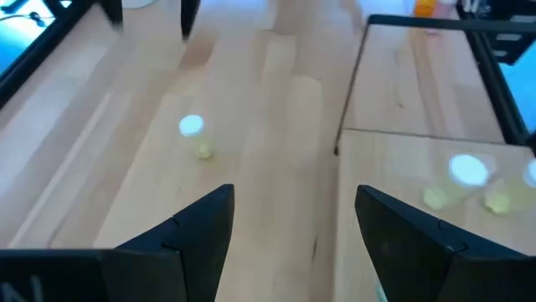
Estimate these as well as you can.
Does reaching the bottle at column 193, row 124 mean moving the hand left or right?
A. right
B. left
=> B.
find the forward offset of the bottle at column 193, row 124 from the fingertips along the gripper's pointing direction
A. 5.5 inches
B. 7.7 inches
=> B.
